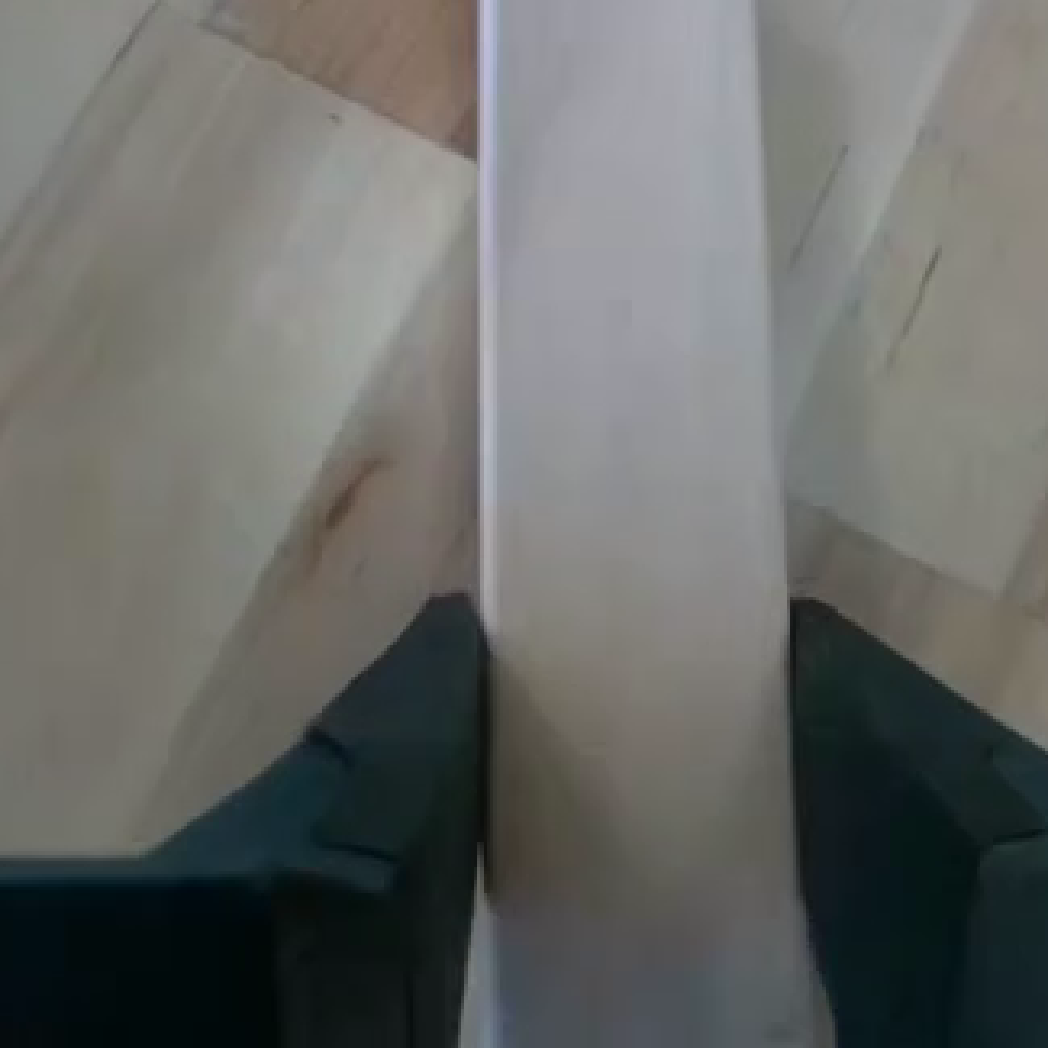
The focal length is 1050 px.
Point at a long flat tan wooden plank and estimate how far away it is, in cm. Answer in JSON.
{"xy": [627, 372], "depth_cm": 9.6}
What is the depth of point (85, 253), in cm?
10.9
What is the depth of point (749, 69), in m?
0.102
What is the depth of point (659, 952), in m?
0.087
